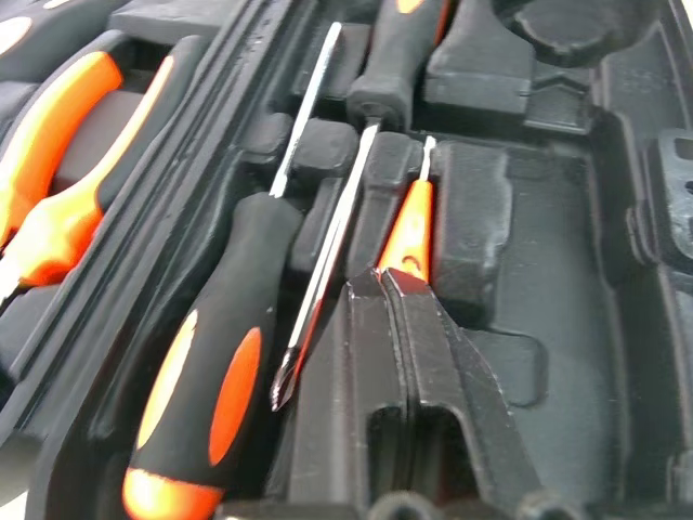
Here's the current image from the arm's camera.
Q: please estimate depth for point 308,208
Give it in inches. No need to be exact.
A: Close to 5 inches.
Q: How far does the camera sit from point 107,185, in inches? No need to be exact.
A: Around 5 inches.
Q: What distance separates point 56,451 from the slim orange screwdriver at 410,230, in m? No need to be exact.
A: Roughly 0.09 meters.
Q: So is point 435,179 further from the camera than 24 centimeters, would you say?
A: no
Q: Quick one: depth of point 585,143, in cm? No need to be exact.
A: I'd estimate 14 centimeters.
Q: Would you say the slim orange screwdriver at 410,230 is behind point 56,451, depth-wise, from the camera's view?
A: yes
